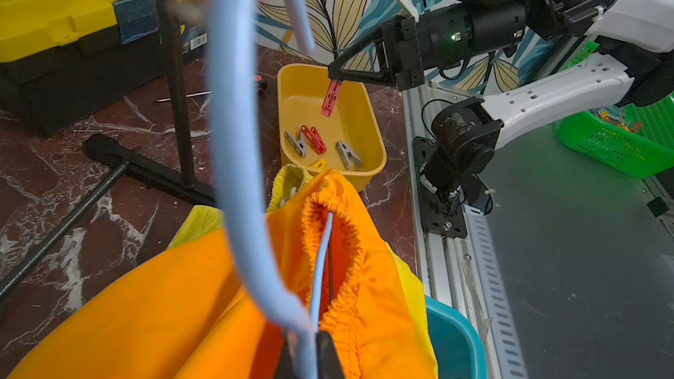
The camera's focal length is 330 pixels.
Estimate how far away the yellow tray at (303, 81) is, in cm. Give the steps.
Physical size ≈ 16.9 cm
Edges: (279, 129), (377, 125)
Apparent size = √((377 - 279)² + (129 - 125)²) = 98 px
Distance = focal length · physical size / apparent size = 330 · 16.9 / 98 = 56.9 cm
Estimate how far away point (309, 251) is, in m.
0.17
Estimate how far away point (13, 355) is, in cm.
30.5
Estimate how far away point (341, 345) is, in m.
0.14
